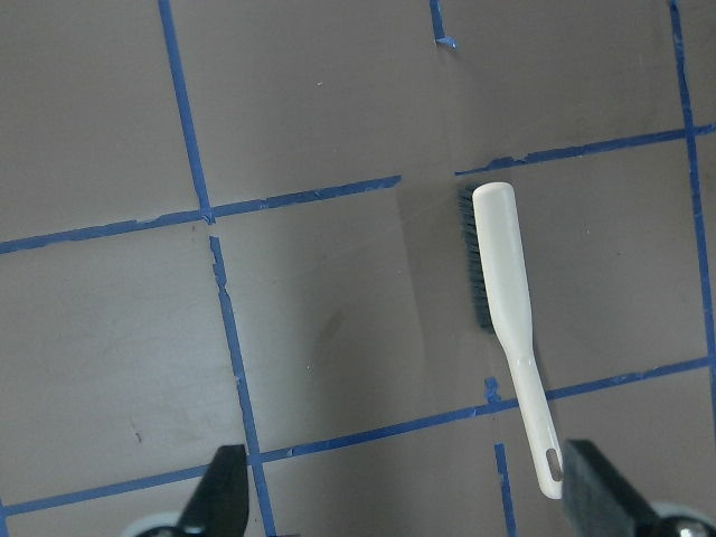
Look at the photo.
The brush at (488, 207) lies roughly 32.9 centimeters from the fingertips.
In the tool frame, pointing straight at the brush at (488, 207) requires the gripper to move up.
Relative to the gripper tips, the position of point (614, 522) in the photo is lower.
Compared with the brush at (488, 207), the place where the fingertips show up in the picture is lower.
